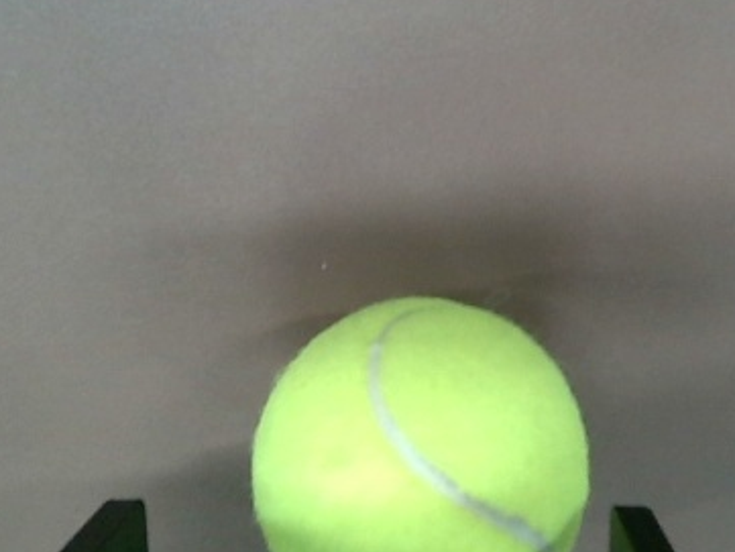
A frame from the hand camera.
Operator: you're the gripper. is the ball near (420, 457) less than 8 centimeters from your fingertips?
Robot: Yes.
